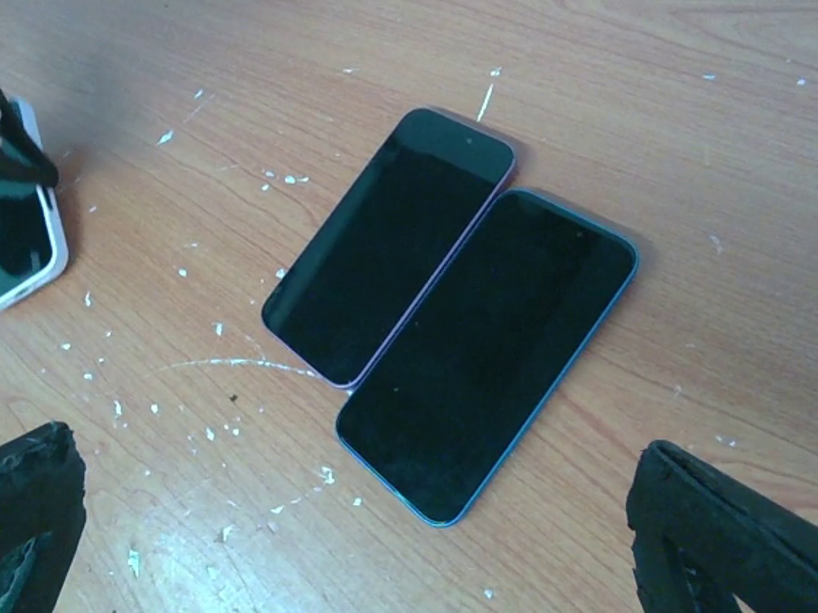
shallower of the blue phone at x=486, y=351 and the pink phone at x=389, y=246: blue phone
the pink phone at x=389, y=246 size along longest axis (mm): 146
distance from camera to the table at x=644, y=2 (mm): 295
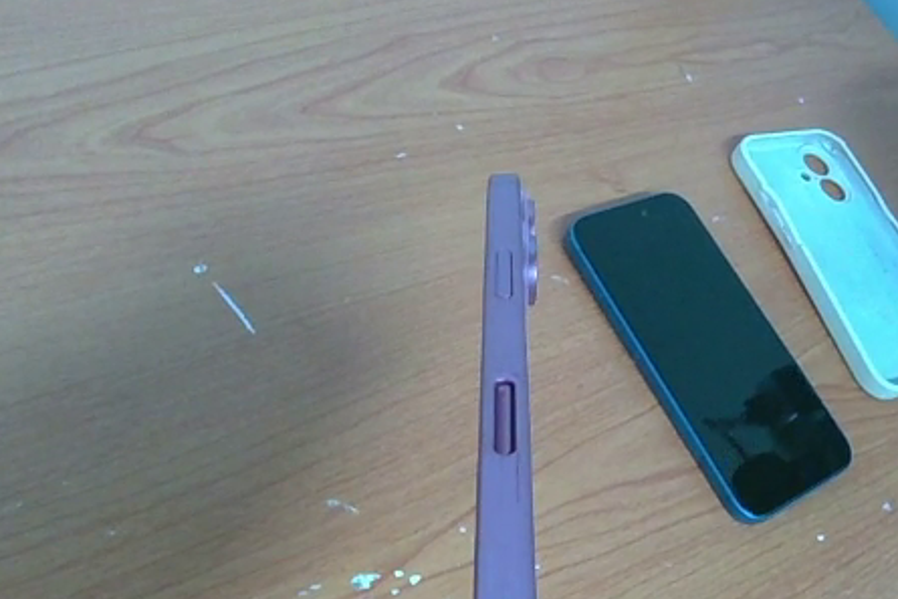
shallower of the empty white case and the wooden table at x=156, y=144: wooden table
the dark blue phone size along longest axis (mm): 147
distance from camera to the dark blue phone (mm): 332
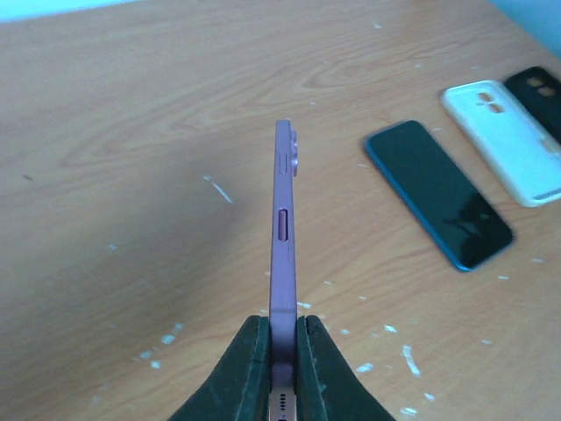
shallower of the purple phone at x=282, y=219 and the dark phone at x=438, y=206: purple phone
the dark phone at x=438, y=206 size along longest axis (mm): 146
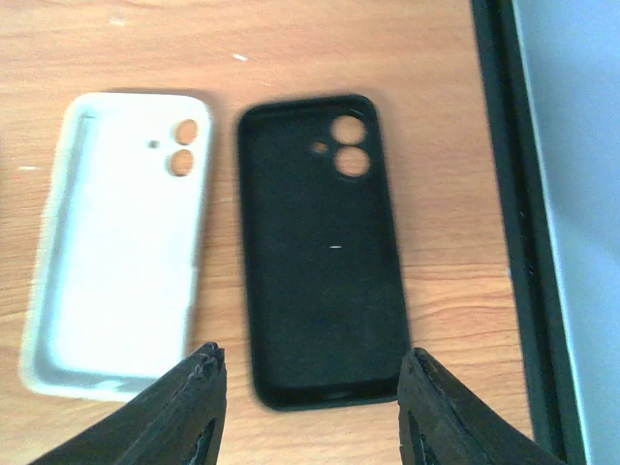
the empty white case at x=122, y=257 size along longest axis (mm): 157
